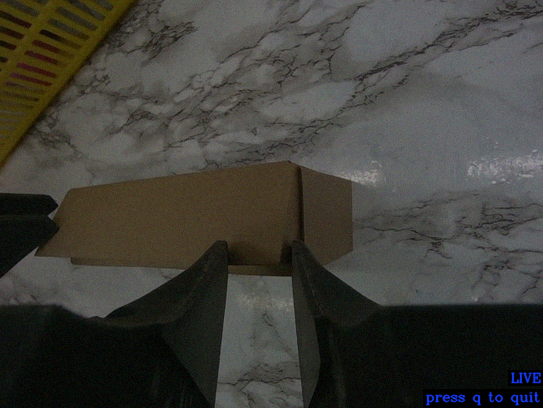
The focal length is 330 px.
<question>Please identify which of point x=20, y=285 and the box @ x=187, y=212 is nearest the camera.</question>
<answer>The box @ x=187, y=212.</answer>
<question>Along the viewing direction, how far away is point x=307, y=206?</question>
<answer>16.0 centimetres.</answer>
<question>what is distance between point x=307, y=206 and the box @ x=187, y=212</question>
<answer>6.1 centimetres.</answer>
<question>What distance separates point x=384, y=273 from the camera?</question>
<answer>22.5 centimetres.</answer>
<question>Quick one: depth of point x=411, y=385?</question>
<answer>3.0 centimetres.</answer>
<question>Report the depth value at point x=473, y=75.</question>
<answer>20.2 centimetres.</answer>
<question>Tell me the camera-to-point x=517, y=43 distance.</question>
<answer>19.2 centimetres.</answer>
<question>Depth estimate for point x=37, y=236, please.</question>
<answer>20.8 centimetres.</answer>
